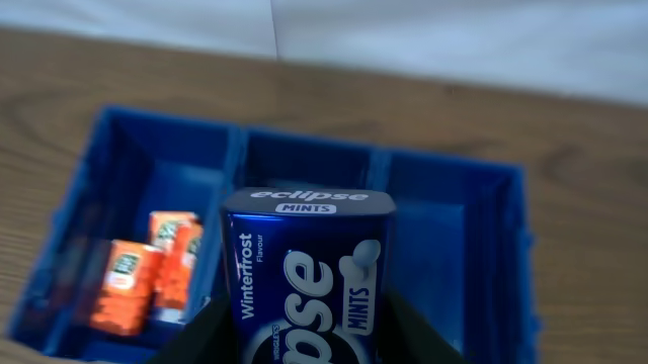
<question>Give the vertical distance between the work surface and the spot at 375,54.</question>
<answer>3.4 centimeters</answer>
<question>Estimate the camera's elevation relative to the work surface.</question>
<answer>28.8 centimeters</answer>
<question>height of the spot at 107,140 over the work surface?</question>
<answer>8.1 centimeters</answer>
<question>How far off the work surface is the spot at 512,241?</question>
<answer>7.7 centimeters</answer>
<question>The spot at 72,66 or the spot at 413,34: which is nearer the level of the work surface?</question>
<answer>The spot at 72,66</answer>
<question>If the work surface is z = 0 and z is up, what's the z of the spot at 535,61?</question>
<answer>5.2 centimeters</answer>
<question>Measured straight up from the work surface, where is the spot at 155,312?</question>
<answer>2.4 centimeters</answer>
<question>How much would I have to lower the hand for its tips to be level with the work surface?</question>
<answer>18.4 centimeters</answer>
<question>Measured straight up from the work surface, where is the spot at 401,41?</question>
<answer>5.5 centimeters</answer>
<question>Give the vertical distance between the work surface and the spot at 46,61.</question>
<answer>0.0 centimeters</answer>
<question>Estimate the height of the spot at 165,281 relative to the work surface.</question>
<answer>3.4 centimeters</answer>
